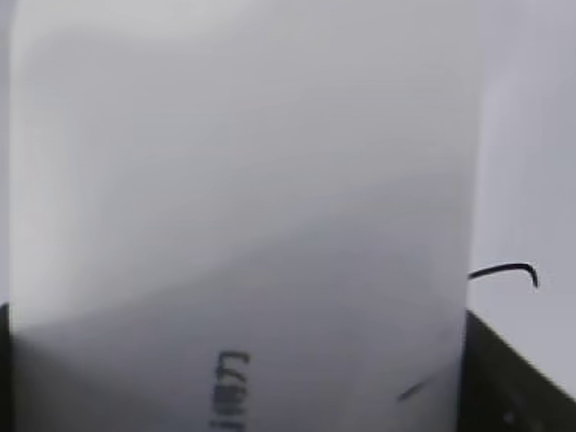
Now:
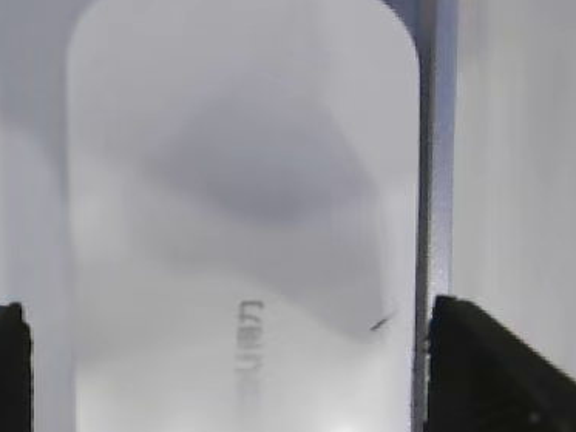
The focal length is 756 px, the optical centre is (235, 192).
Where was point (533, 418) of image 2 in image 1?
on the gripper
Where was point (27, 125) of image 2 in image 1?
out of view
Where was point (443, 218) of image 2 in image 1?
out of view
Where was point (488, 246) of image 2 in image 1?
out of view
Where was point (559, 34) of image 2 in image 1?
out of view
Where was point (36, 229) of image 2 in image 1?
out of view
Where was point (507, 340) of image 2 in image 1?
on the gripper
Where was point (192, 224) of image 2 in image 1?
out of view
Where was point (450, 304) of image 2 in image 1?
on the gripper
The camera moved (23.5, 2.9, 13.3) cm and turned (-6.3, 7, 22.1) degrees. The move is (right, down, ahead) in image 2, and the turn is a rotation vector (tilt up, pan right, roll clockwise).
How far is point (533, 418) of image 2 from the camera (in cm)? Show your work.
Same point in image 1: it moves with the camera, so can't triangulate
Depth: about 8.6 cm
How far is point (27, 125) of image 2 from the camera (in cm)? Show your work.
Same point in image 1: out of view, so can't triangulate
Depth: about 16.3 cm
